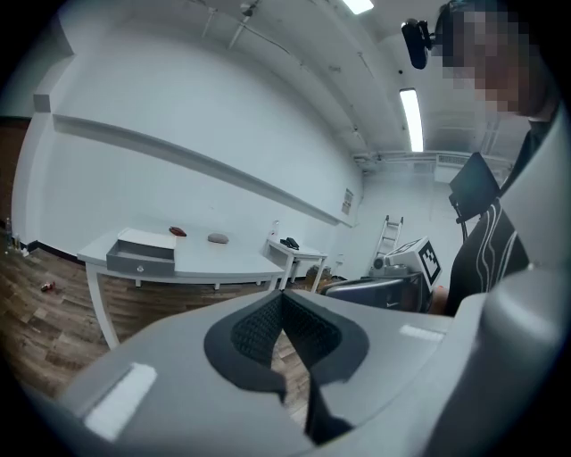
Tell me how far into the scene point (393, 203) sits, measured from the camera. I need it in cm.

272.0

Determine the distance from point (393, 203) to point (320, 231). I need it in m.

2.026

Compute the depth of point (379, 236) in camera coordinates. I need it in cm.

286.5

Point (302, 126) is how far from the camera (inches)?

68.4

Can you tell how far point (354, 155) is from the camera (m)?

2.677

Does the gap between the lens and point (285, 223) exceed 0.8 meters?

yes

